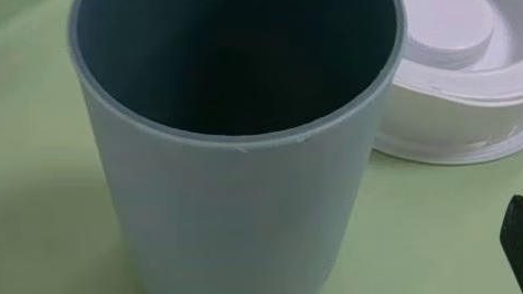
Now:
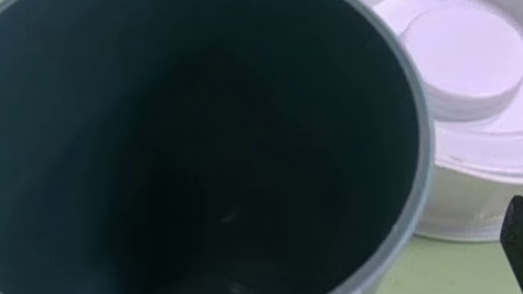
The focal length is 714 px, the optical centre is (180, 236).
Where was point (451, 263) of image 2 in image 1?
[437, 181]
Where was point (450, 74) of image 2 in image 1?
[435, 32]
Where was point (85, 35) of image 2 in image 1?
out of view
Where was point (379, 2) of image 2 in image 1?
out of view
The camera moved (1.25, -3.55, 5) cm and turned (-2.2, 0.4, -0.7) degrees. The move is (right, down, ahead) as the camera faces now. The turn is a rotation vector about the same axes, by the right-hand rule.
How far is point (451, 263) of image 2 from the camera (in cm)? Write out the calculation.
Same point in image 1: (437, 181)
Lens distortion: small
With the camera's turn undone = (437, 181) rotated by (2.2, -0.4, 0.7) degrees = (433, 157)
Disparity in y = 157 − 263 = -106 px
Pixels from centre = 157 − 236 = -79 px
Depth = (focal length × move down − pixels from centre × move ahead) / disparity = (714 × (-3.55) − (-79) × 5) / (-106) = (-2534.7 − (-395)) / (-106) = -2139.7 / (-106) = 20.2 cm
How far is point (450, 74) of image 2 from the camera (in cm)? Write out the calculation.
Same point in image 1: (435, 32)
Lens distortion: small
With the camera's turn undone = (435, 32) rotated by (2.2, -0.4, 0.7) degrees = (435, 6)
Disparity in y = 6 − 74 = -68 px
Pixels from centre = 6 − 236 = -230 px
Depth = (focal length × move down − pixels from centre × move ahead) / disparity = (714 × (-3.55) − (-230) × 5) / (-68) = (-2534.7 − (-1150)) / (-68) = -1384.7 / (-68) = 20.4 cm
